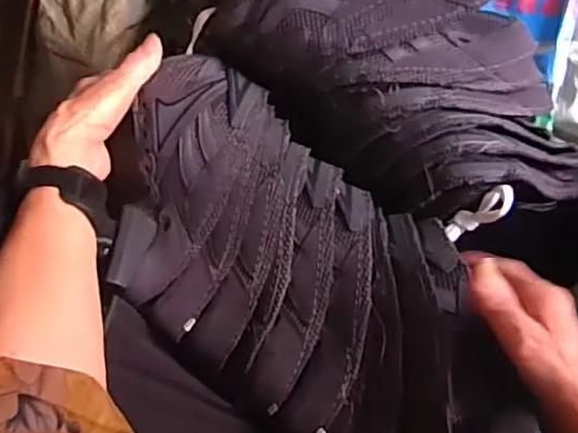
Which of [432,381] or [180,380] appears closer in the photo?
[432,381]

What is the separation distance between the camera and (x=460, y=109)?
490mm

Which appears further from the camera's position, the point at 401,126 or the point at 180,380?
the point at 401,126

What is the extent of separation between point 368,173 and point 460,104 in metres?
0.093

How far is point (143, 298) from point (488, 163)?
0.291m

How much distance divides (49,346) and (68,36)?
0.478 m

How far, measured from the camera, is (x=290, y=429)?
15.84 inches

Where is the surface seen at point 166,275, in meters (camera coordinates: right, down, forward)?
(-0.093, 0.045, 0.456)

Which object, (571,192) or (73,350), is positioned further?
(571,192)

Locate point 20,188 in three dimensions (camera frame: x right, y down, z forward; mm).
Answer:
(-170, -17, 390)

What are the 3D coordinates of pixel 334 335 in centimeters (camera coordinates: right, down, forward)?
(3.2, 8.5, 41.9)

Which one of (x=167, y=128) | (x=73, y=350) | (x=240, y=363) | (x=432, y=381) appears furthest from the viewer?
(x=167, y=128)

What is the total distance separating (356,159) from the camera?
508mm

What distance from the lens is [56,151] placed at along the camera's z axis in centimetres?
41.5

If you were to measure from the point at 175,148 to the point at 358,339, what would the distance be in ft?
0.668

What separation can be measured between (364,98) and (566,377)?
0.856 feet

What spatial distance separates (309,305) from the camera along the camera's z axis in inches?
17.15

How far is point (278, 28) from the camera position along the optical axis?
0.475 meters

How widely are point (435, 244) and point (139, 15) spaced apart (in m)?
0.477

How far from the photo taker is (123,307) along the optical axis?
0.447 metres

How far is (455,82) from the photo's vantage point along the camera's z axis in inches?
19.34

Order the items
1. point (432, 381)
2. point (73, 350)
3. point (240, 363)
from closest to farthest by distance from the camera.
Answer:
point (73, 350) < point (432, 381) < point (240, 363)

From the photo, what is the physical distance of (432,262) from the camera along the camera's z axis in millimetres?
425
